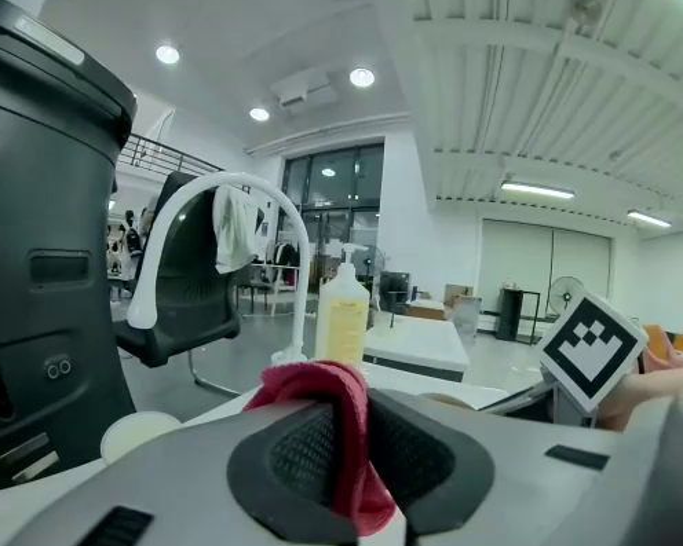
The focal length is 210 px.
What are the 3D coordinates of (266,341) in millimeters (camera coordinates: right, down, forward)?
(-807, 726, 2093)

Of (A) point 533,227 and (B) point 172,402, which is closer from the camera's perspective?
(B) point 172,402

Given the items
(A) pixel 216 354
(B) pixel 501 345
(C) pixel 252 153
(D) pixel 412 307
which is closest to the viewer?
(A) pixel 216 354

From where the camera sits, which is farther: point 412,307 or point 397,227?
point 397,227

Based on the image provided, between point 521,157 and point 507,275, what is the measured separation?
9.028 ft

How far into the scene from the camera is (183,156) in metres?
4.133

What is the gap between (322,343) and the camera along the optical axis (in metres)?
0.403

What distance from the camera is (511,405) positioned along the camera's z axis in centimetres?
12.7

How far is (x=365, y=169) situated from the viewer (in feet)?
18.005

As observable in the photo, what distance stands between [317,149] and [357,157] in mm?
1227

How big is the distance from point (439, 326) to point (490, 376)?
76.74 inches

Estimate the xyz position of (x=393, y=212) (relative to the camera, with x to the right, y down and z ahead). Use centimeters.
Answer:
(124.5, -149.2, 493.1)

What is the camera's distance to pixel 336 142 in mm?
5370

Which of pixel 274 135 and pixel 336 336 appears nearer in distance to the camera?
pixel 336 336

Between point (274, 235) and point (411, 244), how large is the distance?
3.980 metres

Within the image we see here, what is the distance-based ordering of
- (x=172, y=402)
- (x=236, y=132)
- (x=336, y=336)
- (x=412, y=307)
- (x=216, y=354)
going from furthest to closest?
(x=236, y=132) > (x=412, y=307) > (x=216, y=354) > (x=172, y=402) > (x=336, y=336)

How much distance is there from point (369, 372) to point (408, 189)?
514.7 centimetres

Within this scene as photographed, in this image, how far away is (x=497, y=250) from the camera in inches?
162.98

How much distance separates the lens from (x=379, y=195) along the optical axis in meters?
5.336

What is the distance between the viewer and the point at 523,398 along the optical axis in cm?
12.6

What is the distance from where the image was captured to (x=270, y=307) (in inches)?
131.29

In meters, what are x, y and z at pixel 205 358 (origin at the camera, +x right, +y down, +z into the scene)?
(-1.077, 0.654, 1.412)

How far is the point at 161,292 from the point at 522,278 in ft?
19.099
